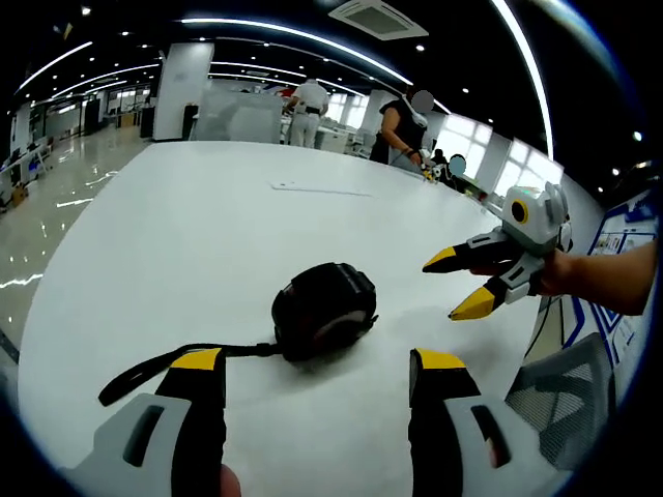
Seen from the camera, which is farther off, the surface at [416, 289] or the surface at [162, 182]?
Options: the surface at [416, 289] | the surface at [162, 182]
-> the surface at [162, 182]
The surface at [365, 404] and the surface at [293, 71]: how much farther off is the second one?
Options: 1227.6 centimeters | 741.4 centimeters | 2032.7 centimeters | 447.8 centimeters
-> 447.8 centimeters
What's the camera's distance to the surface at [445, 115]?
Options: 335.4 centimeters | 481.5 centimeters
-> 481.5 centimeters
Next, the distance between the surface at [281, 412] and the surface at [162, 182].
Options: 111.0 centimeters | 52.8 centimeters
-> 52.8 centimeters
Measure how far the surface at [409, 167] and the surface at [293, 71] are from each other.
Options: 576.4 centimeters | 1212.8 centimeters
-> 576.4 centimeters
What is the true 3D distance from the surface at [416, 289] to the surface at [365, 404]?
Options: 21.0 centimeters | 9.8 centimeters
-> 21.0 centimeters
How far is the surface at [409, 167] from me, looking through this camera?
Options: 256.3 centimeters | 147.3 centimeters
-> 147.3 centimeters
